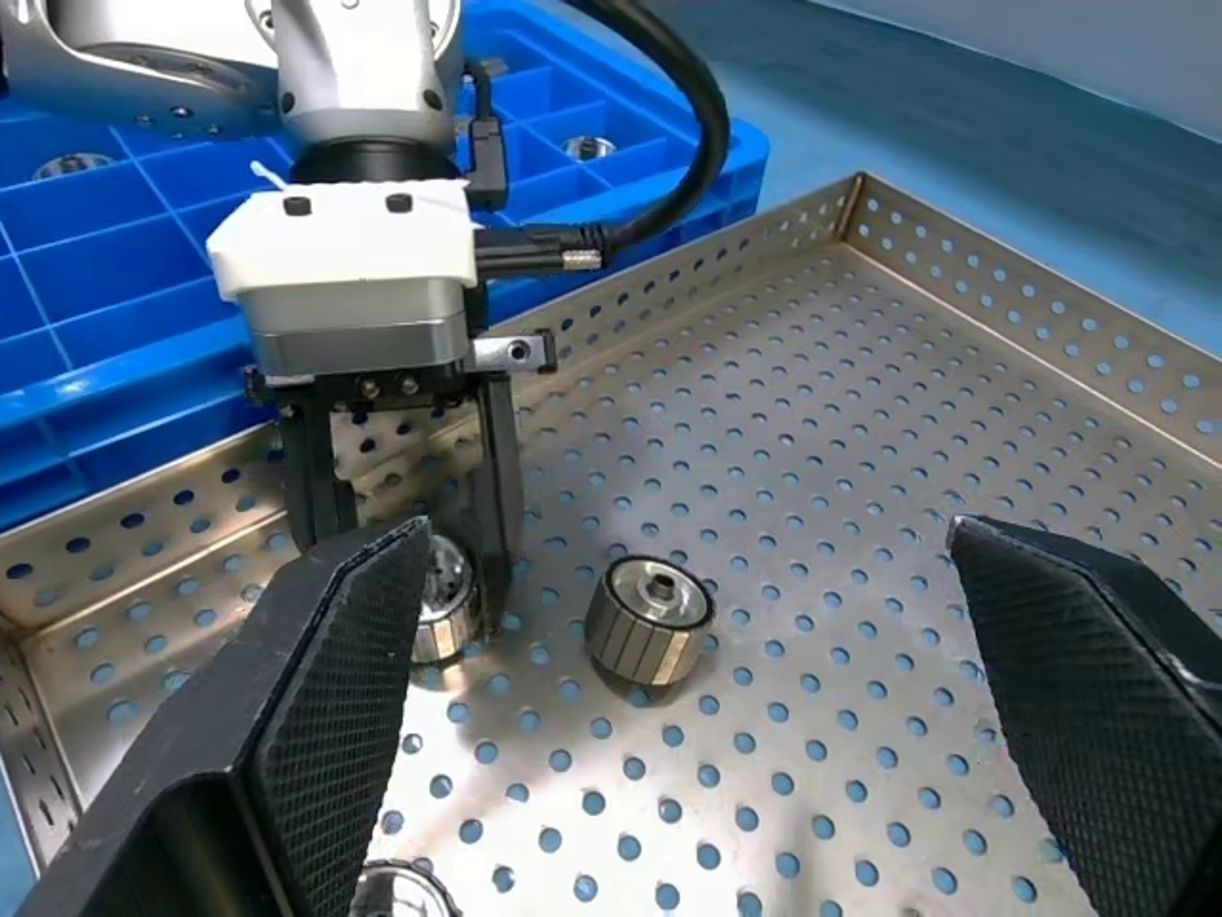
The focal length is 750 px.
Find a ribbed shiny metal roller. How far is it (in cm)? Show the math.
Position in the image: (652, 610)
Opposite edges: (626, 676), (670, 564)
Size in pixels = sqrt((670 - 626)^2 + (676 - 564)^2) = 120 px
True size ≈ 3.7 cm
Depth = focal length * true size / size in pixels = 750 * 3.7 / 120 = 23.1 cm
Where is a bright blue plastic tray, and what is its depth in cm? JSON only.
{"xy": [121, 400], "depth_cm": 22.0}
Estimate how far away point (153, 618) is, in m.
0.227
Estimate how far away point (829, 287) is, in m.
0.376
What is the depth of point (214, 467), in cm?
22.8
